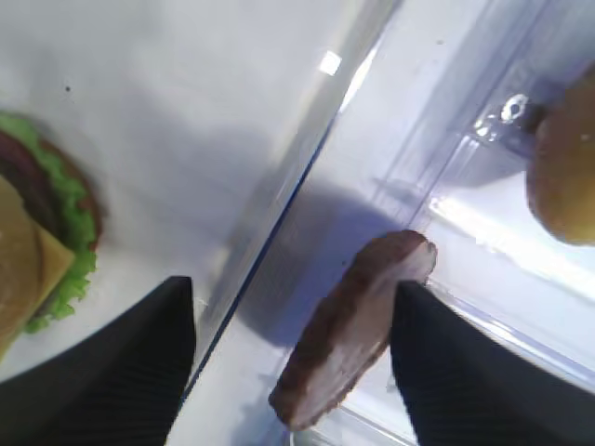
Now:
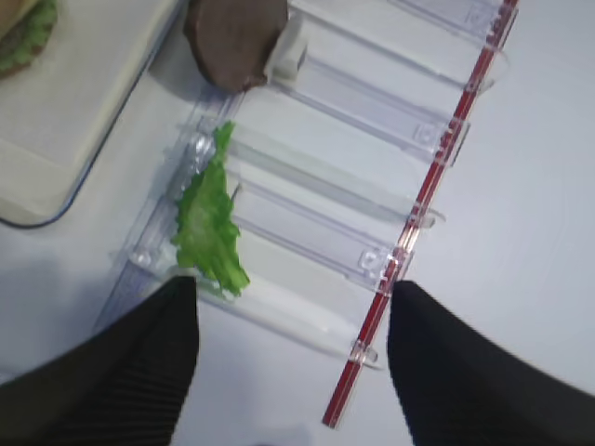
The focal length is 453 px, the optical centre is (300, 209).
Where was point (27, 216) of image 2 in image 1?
out of view
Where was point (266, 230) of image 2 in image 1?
out of view
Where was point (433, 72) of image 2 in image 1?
out of view
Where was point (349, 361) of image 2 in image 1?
out of view
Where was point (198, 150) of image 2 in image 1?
hidden
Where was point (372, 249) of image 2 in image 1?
out of view
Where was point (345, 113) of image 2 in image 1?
hidden
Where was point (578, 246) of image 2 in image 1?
out of view
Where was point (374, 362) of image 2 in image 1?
out of view
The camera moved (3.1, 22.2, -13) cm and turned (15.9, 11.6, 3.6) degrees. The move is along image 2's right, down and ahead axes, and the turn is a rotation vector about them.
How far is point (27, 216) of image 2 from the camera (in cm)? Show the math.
In image 1: out of view, so can't triangulate
Estimated depth ≈ 31.9 cm
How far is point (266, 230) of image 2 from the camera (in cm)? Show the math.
In image 1: out of view, so can't triangulate
Estimated depth ≈ 33.3 cm
